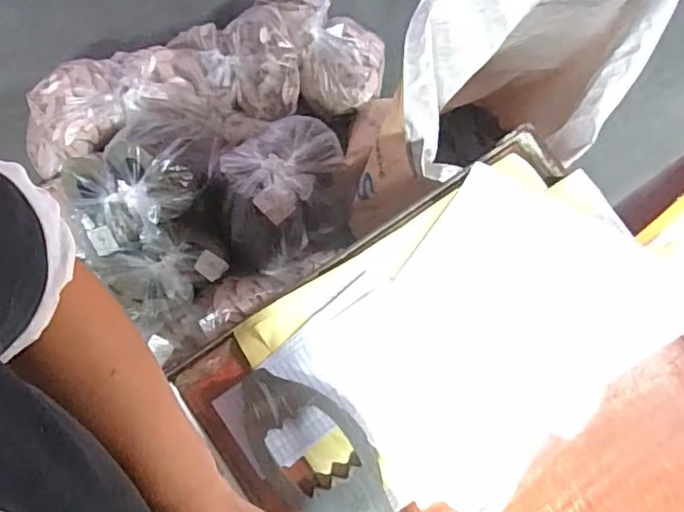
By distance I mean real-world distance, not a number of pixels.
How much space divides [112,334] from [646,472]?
1.837 feet

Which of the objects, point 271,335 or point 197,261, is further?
point 197,261

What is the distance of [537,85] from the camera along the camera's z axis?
4.045 feet

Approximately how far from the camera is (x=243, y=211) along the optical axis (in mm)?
1097

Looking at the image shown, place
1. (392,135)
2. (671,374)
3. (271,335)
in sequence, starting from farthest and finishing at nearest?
(392,135) → (671,374) → (271,335)

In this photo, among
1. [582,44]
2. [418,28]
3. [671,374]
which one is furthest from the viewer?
[582,44]

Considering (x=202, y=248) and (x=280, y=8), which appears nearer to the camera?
(x=202, y=248)

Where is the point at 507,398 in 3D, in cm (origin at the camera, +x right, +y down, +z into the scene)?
(16.5, 14.8, 62.1)

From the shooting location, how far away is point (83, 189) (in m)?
1.013

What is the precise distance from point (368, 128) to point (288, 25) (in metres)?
0.319

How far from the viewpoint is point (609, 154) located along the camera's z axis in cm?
150.6

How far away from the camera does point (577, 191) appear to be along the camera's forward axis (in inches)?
26.76

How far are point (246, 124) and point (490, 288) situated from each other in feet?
2.962

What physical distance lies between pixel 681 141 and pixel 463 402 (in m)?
1.229

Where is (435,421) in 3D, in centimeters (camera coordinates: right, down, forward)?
(9.2, 17.0, 60.5)

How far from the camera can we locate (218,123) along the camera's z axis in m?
1.314

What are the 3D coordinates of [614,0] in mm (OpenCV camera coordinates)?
(416, -396, 1038)

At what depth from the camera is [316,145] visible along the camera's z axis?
1.141 meters

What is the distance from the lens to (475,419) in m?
0.612

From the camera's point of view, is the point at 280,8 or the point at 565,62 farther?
the point at 280,8

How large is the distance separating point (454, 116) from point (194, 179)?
0.569 m

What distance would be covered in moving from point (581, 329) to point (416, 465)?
22.1 centimetres

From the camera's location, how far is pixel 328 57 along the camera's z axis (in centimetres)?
137.7
